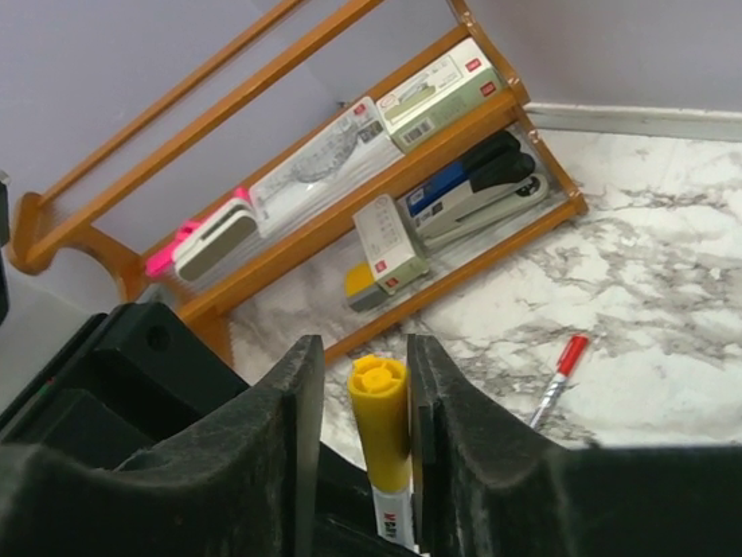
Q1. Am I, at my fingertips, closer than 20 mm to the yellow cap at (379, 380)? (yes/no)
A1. No

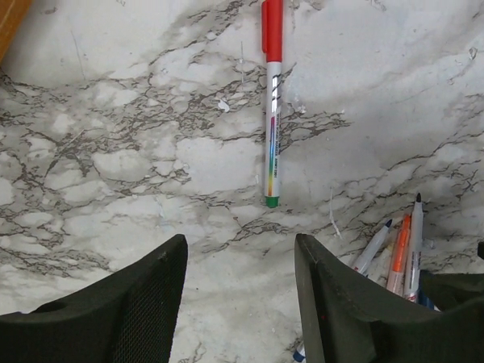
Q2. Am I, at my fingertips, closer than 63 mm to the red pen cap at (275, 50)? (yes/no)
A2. No

